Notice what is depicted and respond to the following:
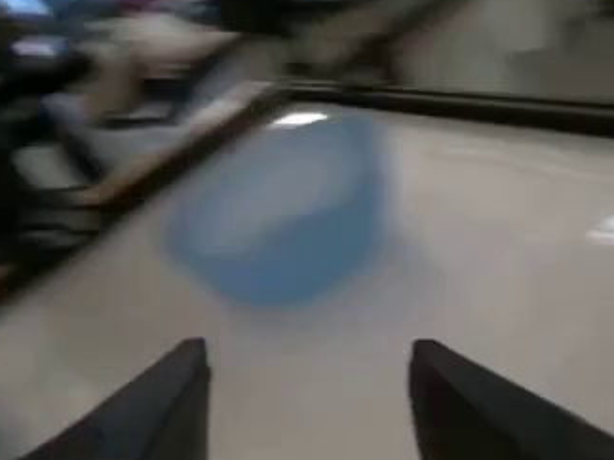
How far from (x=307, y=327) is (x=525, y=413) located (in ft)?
1.04

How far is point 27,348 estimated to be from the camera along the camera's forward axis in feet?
1.73

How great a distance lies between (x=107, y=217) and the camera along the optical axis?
71.3 cm

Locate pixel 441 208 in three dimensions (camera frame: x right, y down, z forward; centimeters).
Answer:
(9.1, -1.4, 43.1)

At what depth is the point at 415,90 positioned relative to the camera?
572 mm

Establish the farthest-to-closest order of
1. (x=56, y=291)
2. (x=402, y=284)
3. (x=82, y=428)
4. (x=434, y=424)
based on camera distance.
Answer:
(x=56, y=291) → (x=402, y=284) → (x=434, y=424) → (x=82, y=428)

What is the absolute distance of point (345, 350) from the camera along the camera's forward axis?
35.9 centimetres

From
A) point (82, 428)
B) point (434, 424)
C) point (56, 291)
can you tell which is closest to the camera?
point (82, 428)

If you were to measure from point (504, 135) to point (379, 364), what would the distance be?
0.22m

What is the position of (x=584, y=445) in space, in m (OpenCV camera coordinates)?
(0.030, 0.024, 0.069)

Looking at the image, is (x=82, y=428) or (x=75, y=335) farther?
(x=75, y=335)

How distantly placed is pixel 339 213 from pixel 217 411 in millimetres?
138

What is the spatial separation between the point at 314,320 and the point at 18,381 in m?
0.27

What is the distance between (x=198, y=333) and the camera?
43.6 cm

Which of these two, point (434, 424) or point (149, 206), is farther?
point (149, 206)

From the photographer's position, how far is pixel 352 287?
405 mm

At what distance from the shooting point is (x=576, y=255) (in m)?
0.34

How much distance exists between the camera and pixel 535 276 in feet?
1.13

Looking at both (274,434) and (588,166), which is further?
(588,166)

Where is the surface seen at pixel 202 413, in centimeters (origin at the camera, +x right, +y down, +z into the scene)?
(-1.6, 2.7, 8.9)

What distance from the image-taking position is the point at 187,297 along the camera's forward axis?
48.3 cm

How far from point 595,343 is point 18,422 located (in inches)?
15.26

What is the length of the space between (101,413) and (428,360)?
5.5 cm
